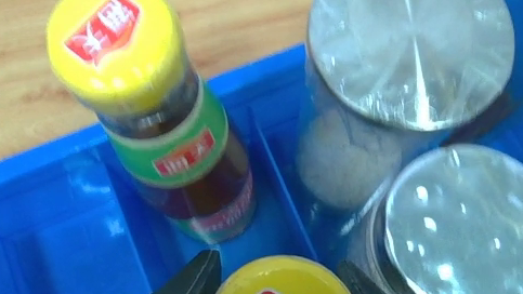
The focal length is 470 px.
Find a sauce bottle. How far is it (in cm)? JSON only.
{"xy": [120, 62], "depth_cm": 10.9}
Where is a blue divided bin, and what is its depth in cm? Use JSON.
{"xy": [37, 243], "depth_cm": 29.0}
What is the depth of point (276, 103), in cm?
25.3
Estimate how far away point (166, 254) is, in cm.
29.0
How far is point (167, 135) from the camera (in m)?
0.14
